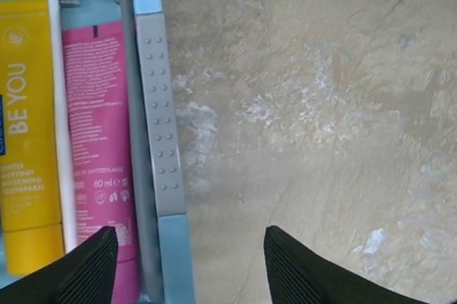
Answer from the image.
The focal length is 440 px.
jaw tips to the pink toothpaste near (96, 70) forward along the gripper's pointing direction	111 millimetres
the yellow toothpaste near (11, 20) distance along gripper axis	132 millimetres
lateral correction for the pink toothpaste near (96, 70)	Left
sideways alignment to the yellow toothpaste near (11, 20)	Left: 98 millimetres
